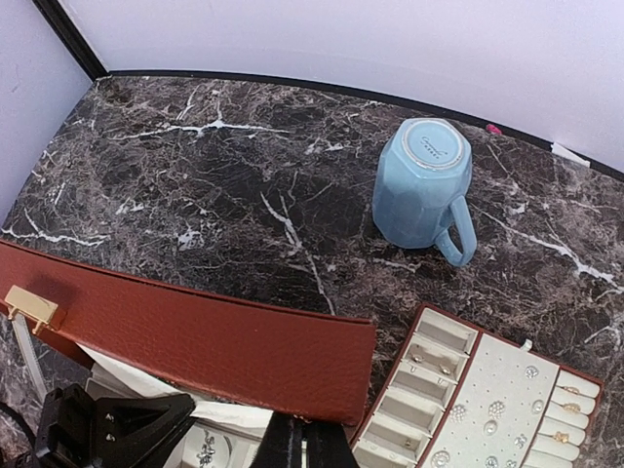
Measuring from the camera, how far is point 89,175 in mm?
420

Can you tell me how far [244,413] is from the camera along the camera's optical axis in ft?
0.615

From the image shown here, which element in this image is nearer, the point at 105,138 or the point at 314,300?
the point at 314,300

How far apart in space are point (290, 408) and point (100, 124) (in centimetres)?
56.0

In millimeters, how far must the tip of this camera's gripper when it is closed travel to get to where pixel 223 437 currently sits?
227

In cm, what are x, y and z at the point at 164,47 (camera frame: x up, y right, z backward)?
(30.9, -22.9, -46.0)

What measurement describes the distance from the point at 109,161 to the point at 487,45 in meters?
0.510

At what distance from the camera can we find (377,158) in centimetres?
35.8

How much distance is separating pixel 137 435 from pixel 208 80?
0.464m

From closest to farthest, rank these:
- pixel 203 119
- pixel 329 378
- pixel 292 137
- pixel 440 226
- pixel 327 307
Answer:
pixel 329 378 → pixel 440 226 → pixel 327 307 → pixel 292 137 → pixel 203 119

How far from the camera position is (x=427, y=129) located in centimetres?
23.3

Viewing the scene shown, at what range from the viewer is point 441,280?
0.970ft

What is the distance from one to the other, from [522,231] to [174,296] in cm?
33.9

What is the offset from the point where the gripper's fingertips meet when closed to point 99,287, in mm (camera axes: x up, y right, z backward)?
(34, -71, -7)

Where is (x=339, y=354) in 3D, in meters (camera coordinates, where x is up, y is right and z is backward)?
(-0.031, 0.009, -0.082)

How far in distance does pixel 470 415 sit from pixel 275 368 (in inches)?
9.23

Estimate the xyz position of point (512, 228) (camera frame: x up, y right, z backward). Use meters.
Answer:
(0.006, 0.219, -0.303)

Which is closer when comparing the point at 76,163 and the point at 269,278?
the point at 269,278

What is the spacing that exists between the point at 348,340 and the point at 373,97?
396 millimetres

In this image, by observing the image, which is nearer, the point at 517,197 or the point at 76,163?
the point at 517,197

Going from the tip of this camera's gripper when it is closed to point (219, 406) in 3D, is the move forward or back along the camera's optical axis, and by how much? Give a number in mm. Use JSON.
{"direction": "forward", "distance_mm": 101}

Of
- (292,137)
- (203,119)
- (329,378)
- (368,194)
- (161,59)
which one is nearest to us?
(329,378)

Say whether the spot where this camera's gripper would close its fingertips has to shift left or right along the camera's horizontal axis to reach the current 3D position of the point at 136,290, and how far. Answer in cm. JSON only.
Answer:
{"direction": "left", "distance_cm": 5.5}

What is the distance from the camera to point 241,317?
0.091m

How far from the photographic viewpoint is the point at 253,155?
383 millimetres

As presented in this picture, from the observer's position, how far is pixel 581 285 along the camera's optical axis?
26.6cm

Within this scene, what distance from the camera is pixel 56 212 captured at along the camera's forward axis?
0.405 m
